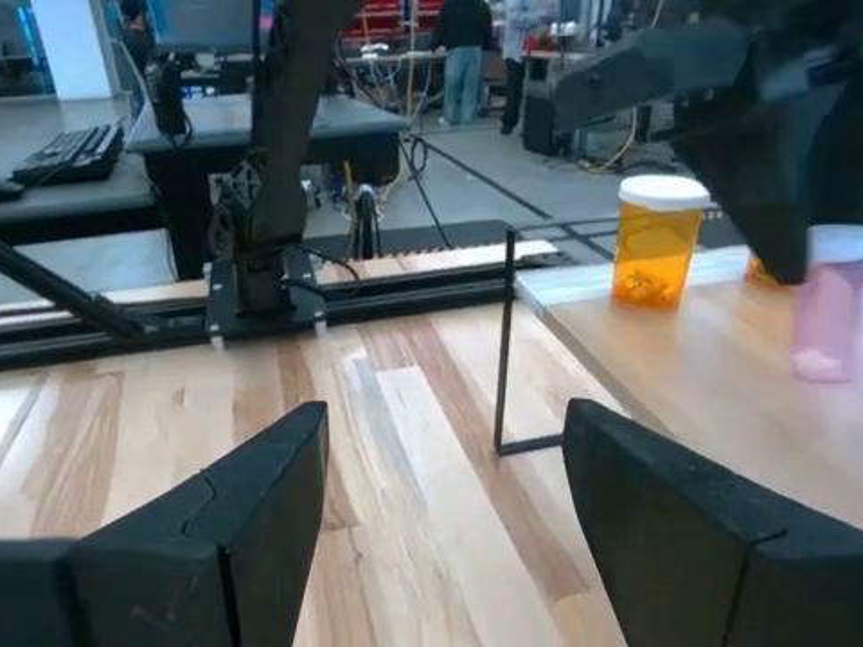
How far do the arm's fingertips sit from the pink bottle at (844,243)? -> The pink bottle at (844,243) lies roughly 19.2 centimetres from the fingertips.
